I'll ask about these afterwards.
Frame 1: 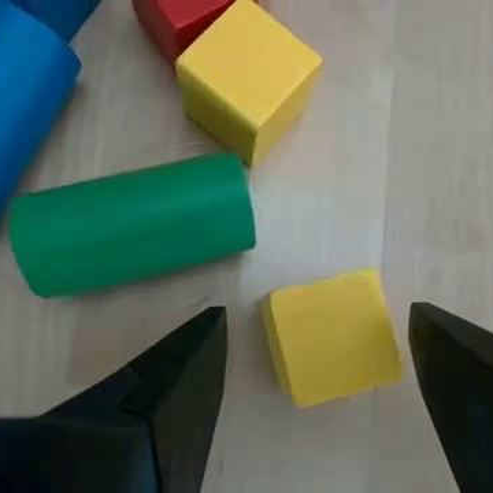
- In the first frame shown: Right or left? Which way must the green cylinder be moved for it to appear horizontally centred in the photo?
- Right
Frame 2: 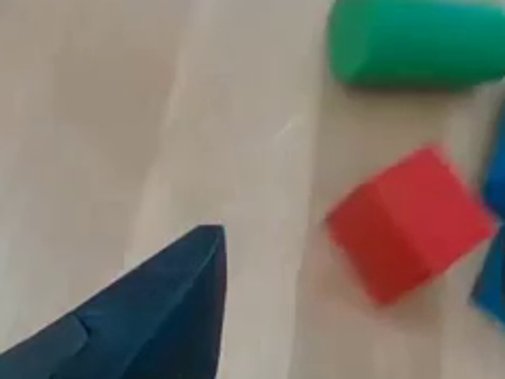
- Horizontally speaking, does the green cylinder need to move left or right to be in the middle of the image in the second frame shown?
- Left
